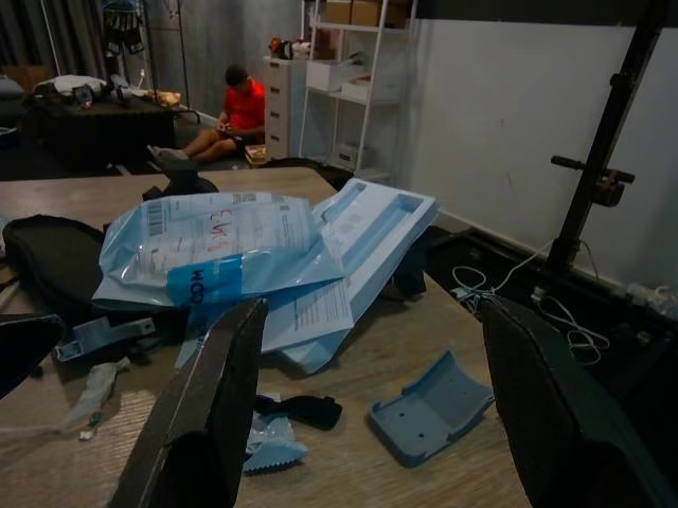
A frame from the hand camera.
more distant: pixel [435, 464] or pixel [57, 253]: pixel [57, 253]
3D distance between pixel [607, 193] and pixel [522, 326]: 149.6 cm
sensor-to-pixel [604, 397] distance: 6.9 cm
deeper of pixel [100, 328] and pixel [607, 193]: pixel [607, 193]
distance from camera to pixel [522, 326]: 8.8 cm
